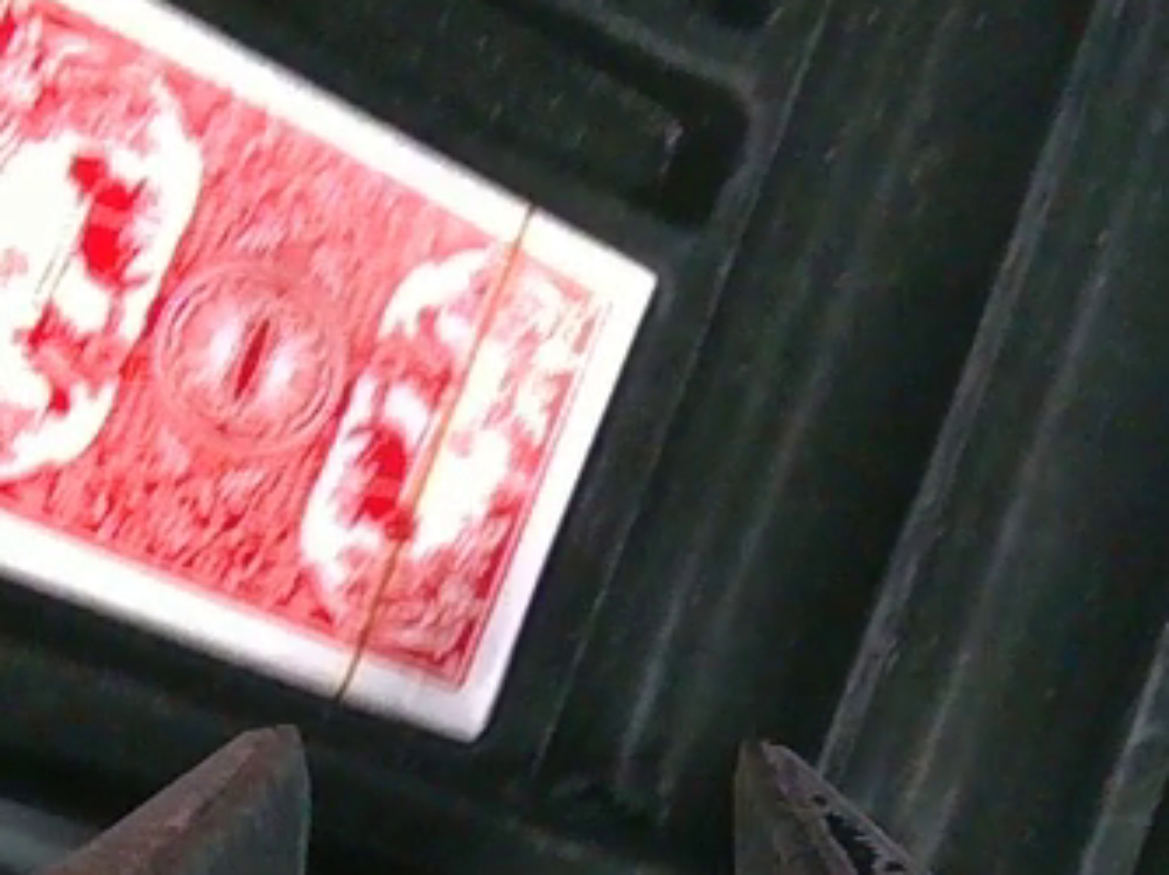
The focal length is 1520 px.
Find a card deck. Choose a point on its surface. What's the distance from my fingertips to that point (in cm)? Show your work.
Where the fingertips would meet: pixel (515, 771), depth: about 14.9 cm
Card deck: pixel (194, 365), depth: about 17.3 cm
Ahead = object depth - fingertip depth = 17.3 - 14.9 = 2.4 cm
Right of the fingertips: about -3.8 cm
Down from the fingertips: about -4.4 cm
Straight-line distance = sqrt(ahead^2 + right^2 + down^2) = sqrt(2.4^2 + (-3.8)^2 + (-4.4)^2) = 6.3 cm
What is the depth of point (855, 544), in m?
0.224
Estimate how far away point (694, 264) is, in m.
0.201
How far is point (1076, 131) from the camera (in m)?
0.224
